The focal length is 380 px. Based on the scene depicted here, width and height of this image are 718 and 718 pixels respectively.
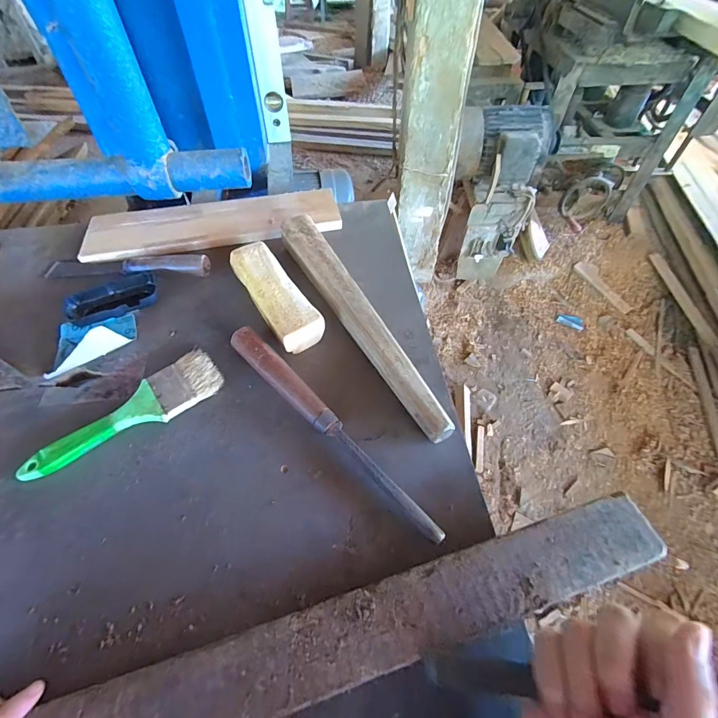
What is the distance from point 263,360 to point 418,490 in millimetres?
207

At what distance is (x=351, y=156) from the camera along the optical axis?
1.991m

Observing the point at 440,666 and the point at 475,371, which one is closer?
the point at 440,666

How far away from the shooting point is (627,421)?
1.228 metres

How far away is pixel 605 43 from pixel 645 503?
4.367 feet

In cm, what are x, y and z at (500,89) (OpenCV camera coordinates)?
(48.2, -92.9, 124.0)

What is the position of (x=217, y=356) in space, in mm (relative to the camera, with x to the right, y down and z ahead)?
(-169, -5, 441)

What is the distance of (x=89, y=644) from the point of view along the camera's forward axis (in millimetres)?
291

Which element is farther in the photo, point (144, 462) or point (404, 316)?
point (404, 316)

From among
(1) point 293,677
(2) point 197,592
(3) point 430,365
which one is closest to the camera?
(1) point 293,677

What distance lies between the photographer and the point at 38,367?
0.429 m

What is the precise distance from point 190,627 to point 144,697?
44mm

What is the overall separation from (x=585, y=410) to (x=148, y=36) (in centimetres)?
146.3

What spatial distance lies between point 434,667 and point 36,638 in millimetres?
297

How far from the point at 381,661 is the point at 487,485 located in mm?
896

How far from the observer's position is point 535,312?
1.480 m

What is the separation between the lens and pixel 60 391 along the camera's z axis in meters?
0.416

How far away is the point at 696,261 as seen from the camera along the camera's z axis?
1.463 metres

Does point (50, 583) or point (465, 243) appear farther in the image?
point (465, 243)

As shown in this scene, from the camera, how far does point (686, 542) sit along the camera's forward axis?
3.347 feet

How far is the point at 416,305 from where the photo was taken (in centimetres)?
49.0

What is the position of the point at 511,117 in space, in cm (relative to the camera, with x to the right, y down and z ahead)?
(46.1, -73.4, 110.4)

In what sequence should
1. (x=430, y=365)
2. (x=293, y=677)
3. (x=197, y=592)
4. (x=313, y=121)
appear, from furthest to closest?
(x=313, y=121), (x=430, y=365), (x=197, y=592), (x=293, y=677)
